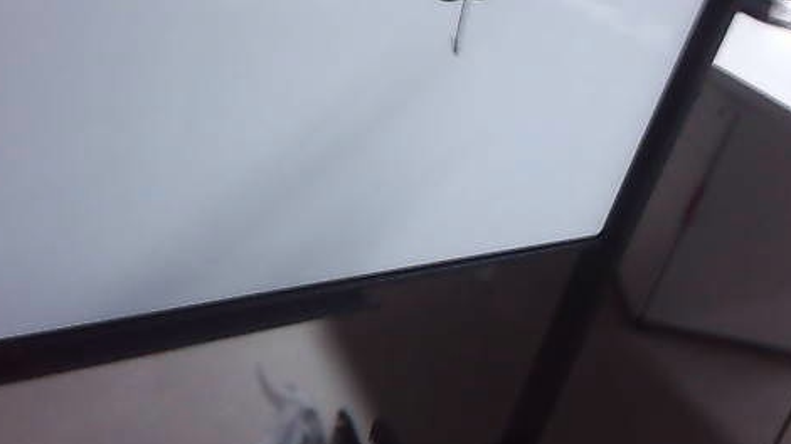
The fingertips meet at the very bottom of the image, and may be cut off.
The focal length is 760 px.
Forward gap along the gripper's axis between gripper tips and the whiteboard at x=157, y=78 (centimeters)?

37.3

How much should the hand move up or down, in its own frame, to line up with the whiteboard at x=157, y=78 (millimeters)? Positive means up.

-123

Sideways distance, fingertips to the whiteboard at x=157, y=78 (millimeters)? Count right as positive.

-144

